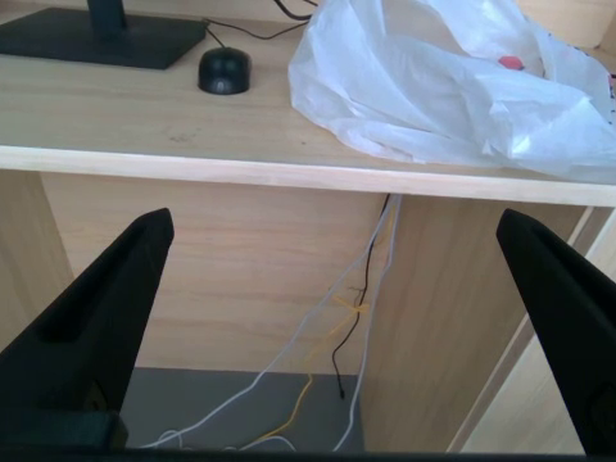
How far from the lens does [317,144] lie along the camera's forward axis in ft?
1.094

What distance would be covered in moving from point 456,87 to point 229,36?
1.297ft

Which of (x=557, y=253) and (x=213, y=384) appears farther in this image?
(x=213, y=384)

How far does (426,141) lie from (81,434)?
0.290 metres

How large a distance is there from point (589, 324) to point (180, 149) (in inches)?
11.23

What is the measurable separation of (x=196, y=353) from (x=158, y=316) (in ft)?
0.541

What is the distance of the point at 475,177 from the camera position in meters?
0.308

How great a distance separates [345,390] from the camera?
3.665 feet

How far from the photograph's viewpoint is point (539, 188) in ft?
1.034

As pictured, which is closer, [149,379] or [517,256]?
[517,256]

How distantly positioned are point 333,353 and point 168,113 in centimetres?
87.4

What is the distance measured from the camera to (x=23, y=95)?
1.207 ft

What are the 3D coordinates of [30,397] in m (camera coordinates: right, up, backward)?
(-0.044, -0.026, -0.065)

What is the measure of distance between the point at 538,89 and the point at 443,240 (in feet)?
1.356

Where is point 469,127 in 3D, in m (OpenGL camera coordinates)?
(0.105, 0.068, -0.277)

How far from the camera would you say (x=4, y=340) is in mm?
736

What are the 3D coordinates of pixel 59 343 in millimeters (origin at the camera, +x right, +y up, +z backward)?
(-46, -21, -76)

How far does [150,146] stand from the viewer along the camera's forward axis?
1.026ft

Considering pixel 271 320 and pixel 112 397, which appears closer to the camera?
pixel 112 397

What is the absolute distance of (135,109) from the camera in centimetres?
36.2

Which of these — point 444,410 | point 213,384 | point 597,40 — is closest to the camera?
point 444,410

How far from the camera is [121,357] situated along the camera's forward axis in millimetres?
90

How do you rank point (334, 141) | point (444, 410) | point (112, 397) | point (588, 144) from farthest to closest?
point (444, 410), point (334, 141), point (588, 144), point (112, 397)
